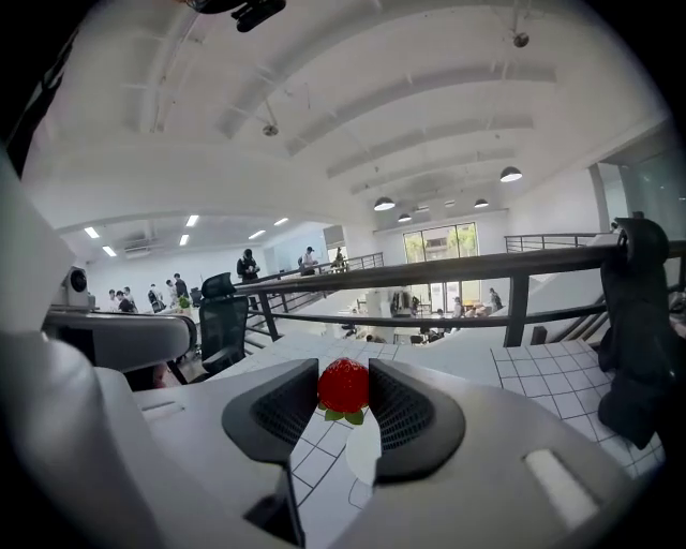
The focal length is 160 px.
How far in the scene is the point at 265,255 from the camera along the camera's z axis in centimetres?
607.2

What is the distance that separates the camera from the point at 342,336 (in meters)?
4.353

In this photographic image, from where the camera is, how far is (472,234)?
16.003ft

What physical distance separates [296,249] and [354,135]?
3.995m

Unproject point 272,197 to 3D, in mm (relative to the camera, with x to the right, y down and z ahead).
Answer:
(-1429, -1598, 2923)

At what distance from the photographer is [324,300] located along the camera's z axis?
4114 millimetres

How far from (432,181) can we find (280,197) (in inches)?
189.62

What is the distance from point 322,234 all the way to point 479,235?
569.1 centimetres

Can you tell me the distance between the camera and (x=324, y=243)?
539.3 centimetres

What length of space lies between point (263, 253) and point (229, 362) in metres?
6.090

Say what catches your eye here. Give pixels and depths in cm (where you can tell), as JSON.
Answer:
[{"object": "plate", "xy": [363, 462]}, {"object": "strawberry", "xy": [343, 385], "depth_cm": 8.4}]

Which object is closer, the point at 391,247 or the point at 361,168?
the point at 361,168

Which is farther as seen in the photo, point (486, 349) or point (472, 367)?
point (486, 349)

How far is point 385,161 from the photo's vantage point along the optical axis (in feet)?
12.554

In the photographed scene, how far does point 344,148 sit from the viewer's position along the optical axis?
330.3cm

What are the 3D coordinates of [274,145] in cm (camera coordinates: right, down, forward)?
(-135.9, -260.9, 253.9)

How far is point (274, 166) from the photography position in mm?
2922

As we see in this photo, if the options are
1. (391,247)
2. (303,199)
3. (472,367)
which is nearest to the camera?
(472,367)
